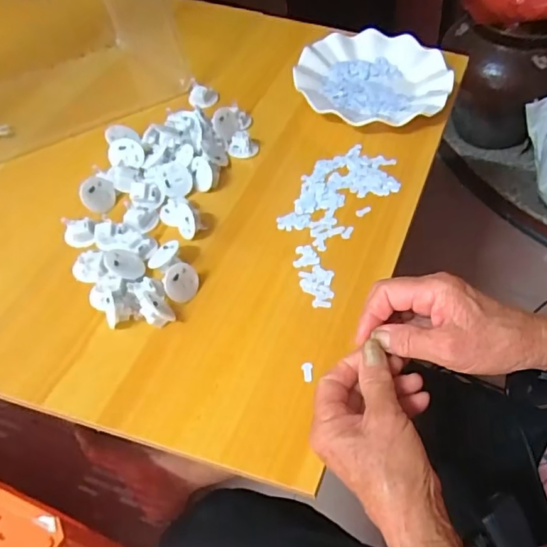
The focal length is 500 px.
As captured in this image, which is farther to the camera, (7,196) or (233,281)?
(7,196)

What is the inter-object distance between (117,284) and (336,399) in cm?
22.1

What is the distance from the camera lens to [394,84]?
622mm

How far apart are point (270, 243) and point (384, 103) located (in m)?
0.25

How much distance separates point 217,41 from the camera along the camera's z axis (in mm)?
714

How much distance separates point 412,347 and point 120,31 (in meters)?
0.60

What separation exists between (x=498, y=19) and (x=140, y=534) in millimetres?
1139

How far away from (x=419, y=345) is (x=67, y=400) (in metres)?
0.27

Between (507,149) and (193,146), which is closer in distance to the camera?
(193,146)

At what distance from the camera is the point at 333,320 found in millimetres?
426

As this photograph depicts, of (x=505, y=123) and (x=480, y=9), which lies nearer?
(x=480, y=9)

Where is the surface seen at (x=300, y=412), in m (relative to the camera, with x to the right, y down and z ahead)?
(0.023, 0.109, 0.380)

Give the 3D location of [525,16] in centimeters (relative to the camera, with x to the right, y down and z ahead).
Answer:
(49.2, -49.5, 93.4)

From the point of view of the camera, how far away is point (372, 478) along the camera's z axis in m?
0.28

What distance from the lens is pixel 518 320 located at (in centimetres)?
30.5

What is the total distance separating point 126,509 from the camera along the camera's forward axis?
2.834 feet

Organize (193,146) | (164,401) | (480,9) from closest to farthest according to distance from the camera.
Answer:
(164,401)
(193,146)
(480,9)

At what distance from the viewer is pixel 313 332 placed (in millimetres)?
420

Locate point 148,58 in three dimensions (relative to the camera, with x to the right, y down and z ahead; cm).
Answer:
(-13.8, -25.4, 67.8)

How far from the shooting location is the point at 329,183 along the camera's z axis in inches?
20.93

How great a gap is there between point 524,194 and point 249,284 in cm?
86.8

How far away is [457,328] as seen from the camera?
0.31 m

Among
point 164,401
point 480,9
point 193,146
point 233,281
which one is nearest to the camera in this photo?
point 164,401
